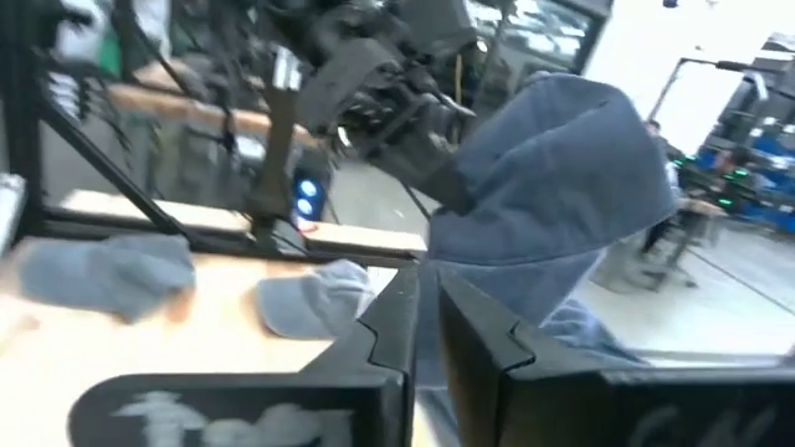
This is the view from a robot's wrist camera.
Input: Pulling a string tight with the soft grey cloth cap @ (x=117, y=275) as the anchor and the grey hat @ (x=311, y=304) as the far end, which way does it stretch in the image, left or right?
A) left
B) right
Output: B
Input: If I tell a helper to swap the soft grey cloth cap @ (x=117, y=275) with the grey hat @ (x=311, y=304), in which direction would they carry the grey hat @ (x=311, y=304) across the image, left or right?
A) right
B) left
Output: B
